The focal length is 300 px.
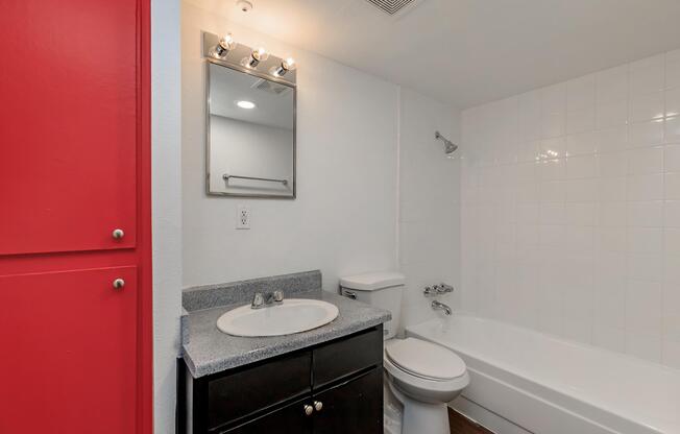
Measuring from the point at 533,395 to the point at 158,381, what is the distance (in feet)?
5.92

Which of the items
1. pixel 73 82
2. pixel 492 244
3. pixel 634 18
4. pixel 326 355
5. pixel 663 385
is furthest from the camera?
pixel 492 244

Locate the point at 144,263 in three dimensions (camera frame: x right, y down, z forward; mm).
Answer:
(-593, 141, 909)

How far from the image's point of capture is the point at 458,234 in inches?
106

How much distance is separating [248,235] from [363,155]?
0.93 metres

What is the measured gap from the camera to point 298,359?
1038 mm

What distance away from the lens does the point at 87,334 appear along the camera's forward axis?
83cm

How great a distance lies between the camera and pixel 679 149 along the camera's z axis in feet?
5.59

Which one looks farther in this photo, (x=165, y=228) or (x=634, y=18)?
(x=634, y=18)

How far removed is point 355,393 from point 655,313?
192cm

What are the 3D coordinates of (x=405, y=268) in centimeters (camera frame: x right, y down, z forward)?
(49, 38, 224)

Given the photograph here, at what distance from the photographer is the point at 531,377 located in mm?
1646

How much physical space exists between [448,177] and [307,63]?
60.7 inches

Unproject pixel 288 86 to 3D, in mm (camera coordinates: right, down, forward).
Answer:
(-279, -707, 1620)

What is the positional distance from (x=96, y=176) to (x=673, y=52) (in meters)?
2.85

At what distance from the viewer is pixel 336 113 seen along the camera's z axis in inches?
73.4

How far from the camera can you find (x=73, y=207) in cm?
81

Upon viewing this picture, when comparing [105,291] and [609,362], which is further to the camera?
[609,362]

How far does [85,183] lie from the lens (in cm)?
82

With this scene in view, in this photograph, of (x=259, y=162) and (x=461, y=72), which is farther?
(x=461, y=72)

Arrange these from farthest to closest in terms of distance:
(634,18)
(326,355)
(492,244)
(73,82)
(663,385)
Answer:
1. (492,244)
2. (663,385)
3. (634,18)
4. (326,355)
5. (73,82)

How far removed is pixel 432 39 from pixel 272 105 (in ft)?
3.02

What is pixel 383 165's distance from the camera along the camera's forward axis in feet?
6.96
